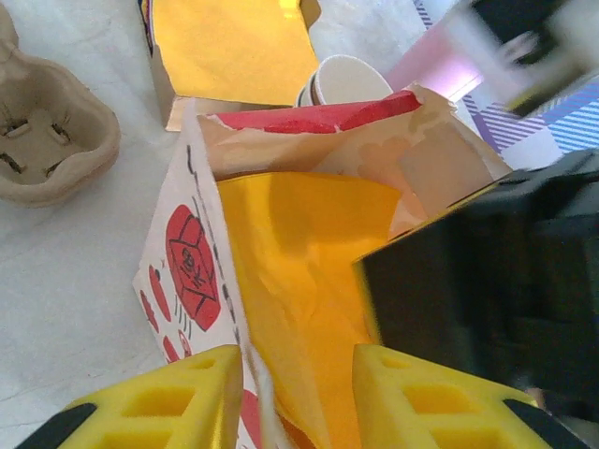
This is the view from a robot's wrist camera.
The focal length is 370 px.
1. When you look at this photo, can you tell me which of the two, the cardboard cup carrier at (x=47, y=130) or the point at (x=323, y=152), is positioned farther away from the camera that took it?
The cardboard cup carrier at (x=47, y=130)
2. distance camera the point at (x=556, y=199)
Roughly 10.1 cm
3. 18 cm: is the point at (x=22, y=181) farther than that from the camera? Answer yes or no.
Yes
